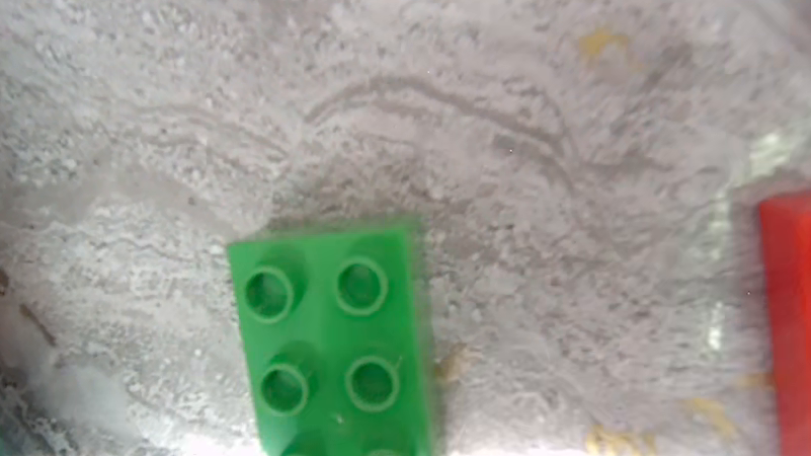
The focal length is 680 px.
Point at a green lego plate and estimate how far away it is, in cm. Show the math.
Position in the image: (328, 300)
Edges: (250, 380), (428, 360)
Apparent span = √((428 − 250)² + (380 − 360)²) = 179 px
Physical span ≈ 3.1 cm
Distance from the camera = focal length × physical span ÷ apparent span = 680 × 3.1 ÷ 179 = 11.8 cm
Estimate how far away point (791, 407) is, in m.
0.125
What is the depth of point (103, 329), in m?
0.145
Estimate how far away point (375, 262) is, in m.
0.113
